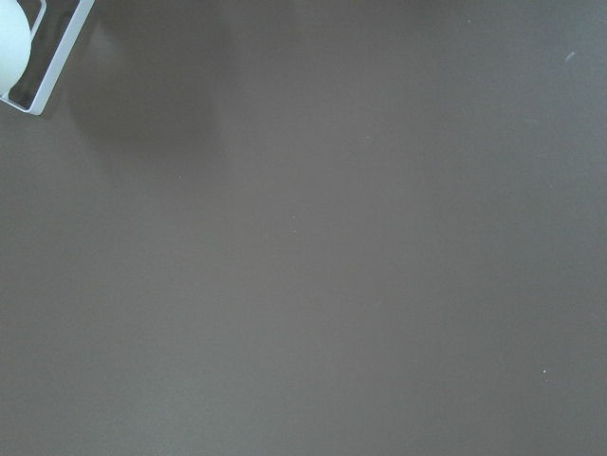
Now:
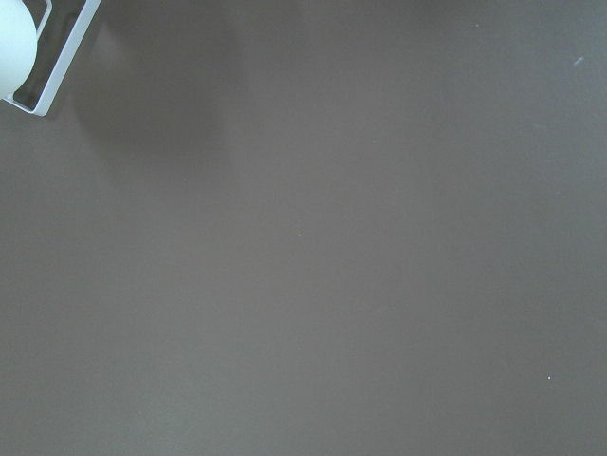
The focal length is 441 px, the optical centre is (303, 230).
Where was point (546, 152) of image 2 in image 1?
[539, 146]
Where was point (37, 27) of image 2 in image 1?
[31, 27]
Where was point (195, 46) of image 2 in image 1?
[189, 44]
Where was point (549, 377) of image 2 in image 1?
[545, 371]
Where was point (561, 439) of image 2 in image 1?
[558, 432]
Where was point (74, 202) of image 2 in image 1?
[70, 201]
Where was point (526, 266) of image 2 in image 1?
[521, 260]
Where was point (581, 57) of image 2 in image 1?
[573, 52]
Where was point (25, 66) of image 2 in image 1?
[17, 66]
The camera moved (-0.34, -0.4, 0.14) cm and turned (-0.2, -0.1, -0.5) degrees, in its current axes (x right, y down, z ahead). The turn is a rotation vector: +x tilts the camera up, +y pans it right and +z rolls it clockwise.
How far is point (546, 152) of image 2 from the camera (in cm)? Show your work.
In image 1: (539, 146)
Lens distortion: small
Corrected for the turn = (539, 146) rotated by (0.2, 0.1, 0.5) degrees = (541, 146)
Disparity in y = 146 - 152 = -6 px, too small to triangulate
Estimated depth ≈ 34.1 cm
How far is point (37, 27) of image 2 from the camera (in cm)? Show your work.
In image 1: (31, 27)
Lens distortion: small
Corrected for the turn = (31, 27) rotated by (0.2, 0.1, 0.5) degrees = (33, 23)
Disparity in x = 33 - 37 = -4 px, too small to triangulate
Estimated depth ≈ 34.4 cm
